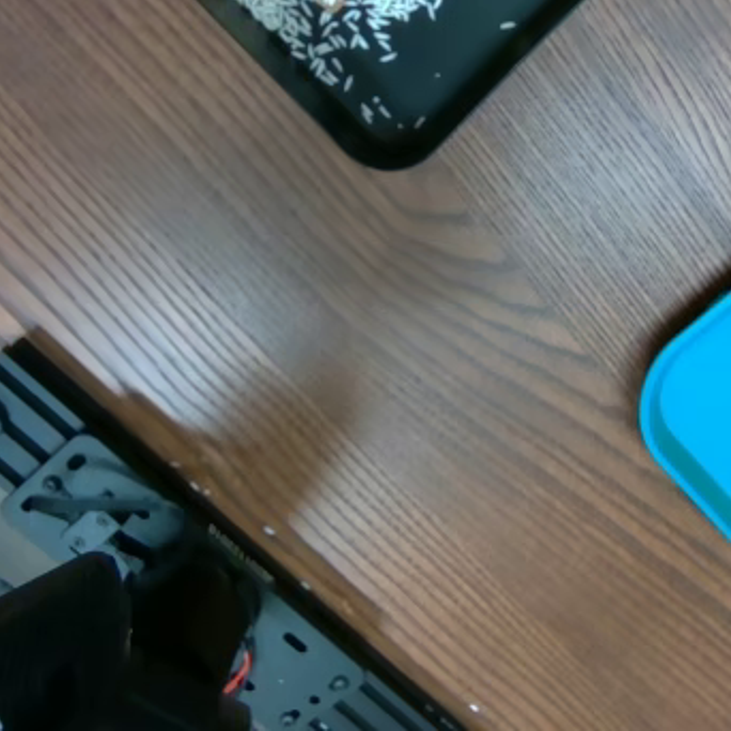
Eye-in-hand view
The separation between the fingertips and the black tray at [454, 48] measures 0.258 m.
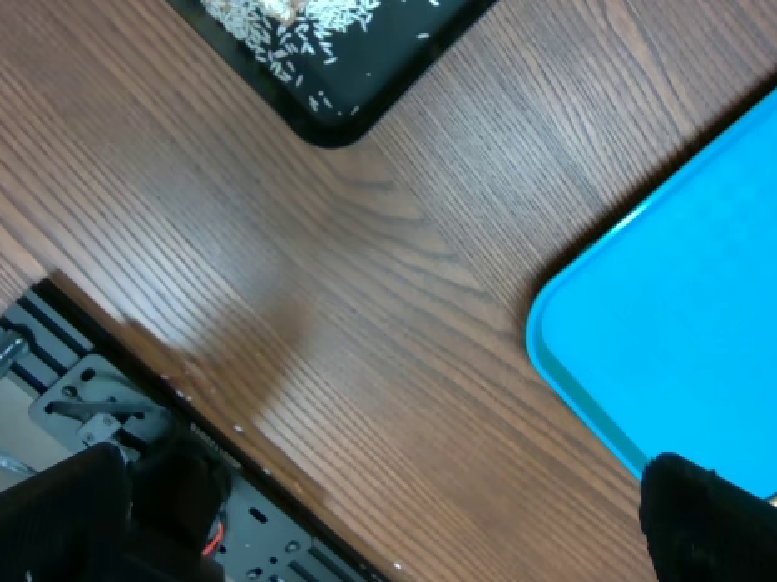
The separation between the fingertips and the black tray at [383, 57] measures 0.262 m.
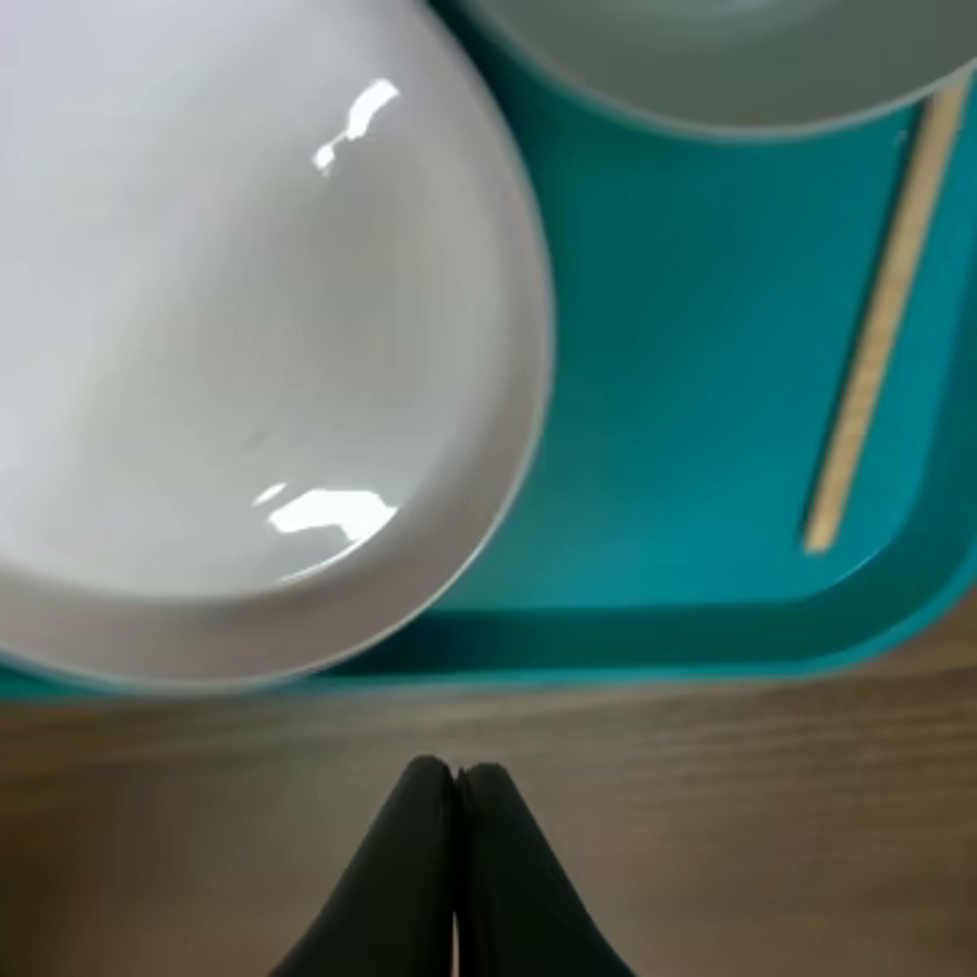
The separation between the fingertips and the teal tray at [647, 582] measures 0.151 m.
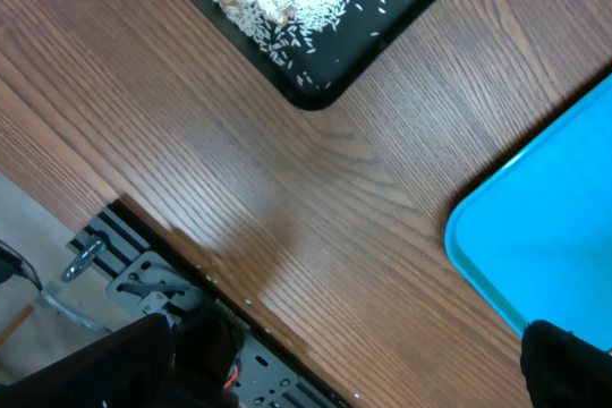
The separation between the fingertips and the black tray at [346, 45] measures 0.258 m.
